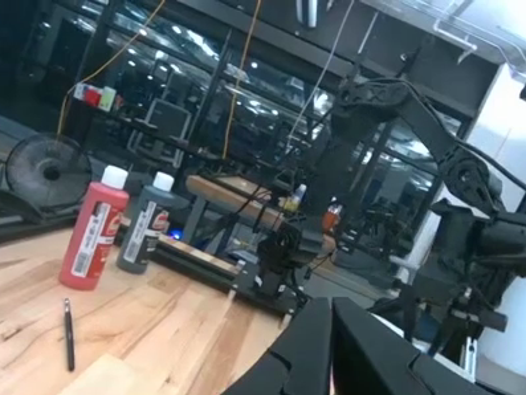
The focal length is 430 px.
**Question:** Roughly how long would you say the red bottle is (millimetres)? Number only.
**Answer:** 167

